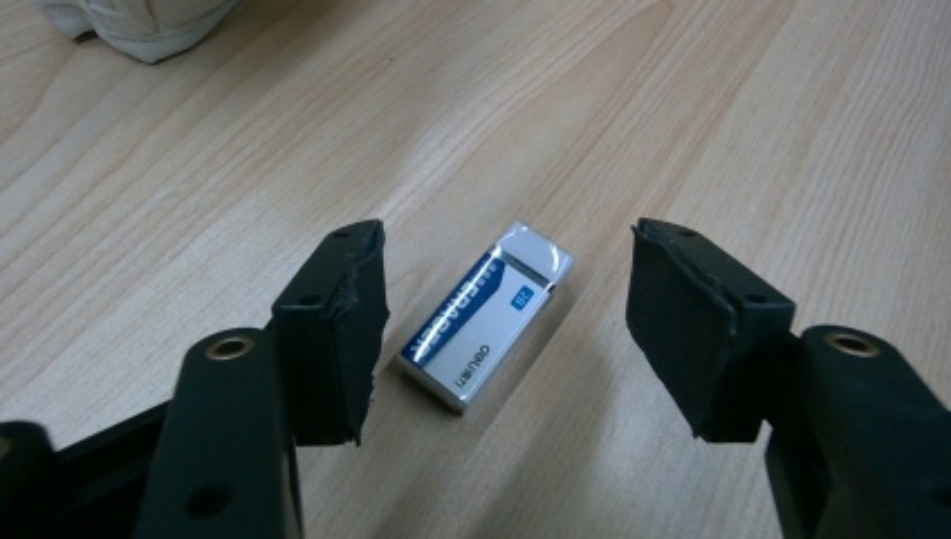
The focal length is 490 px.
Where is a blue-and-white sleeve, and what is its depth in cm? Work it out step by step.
Position in the image: (487, 315)
Endpoints: (427, 387), (541, 239)
Apparent size = √((541 - 427)² + (387 - 239)²) = 187 px
Actual size ≈ 4.2 cm
Depth = focal length · actual size / apparent size = 490 · 4.2 / 187 = 11.0 cm
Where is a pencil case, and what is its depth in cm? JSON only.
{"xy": [137, 25], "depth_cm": 13.1}
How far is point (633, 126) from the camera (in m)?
0.15
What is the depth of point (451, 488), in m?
0.10
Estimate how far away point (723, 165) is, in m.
0.14
